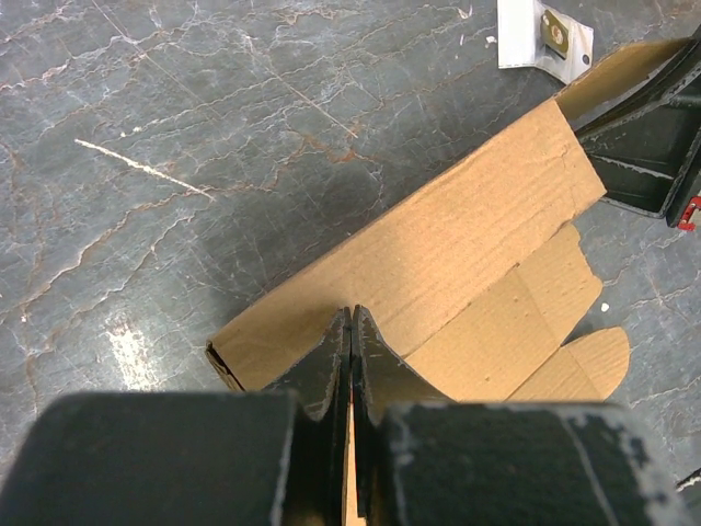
Of the surface at (541, 339) and the surface at (55, 187), the one sitting further away is the surface at (541, 339).
Along the camera's viewing axis, the surface at (154, 491) is 3 centimetres out.
The distance between the camera and the surface at (661, 237) comes out to 33 centimetres.
The depth at the surface at (294, 225) is 24 centimetres.
The estimated distance from the surface at (661, 237) to the surface at (154, 491) is 39 centimetres.
The distance separating the surface at (541, 339) and the surface at (334, 286) is roughly 19 centimetres.
By my estimate, the surface at (535, 285) is 28 centimetres from the camera.
The camera is separated from the surface at (334, 286) by 15 centimetres.
